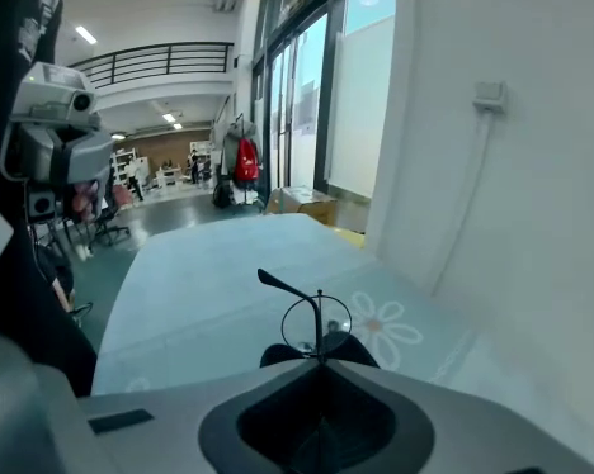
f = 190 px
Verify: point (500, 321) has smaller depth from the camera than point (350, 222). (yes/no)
yes
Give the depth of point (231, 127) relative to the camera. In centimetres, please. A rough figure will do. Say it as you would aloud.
two hundred eighty-two centimetres
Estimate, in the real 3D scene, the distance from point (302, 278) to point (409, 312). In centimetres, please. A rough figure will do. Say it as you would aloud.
twenty-one centimetres
